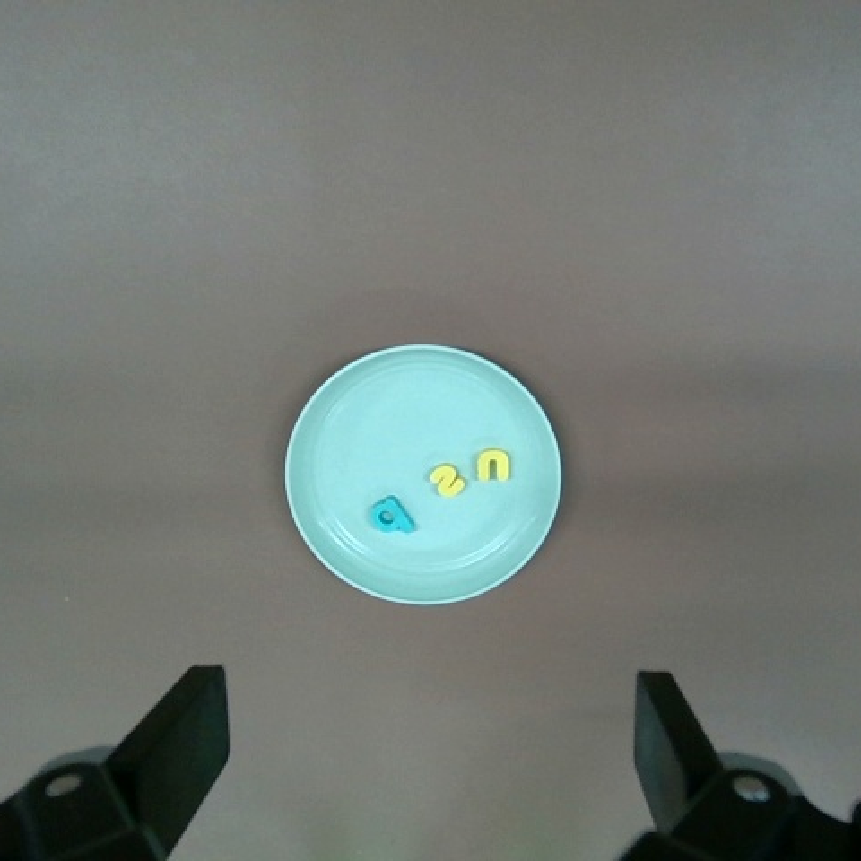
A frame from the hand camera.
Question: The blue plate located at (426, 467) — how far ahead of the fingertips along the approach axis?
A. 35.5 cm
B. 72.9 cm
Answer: A.

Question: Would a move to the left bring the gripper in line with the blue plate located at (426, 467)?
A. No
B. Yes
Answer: B.

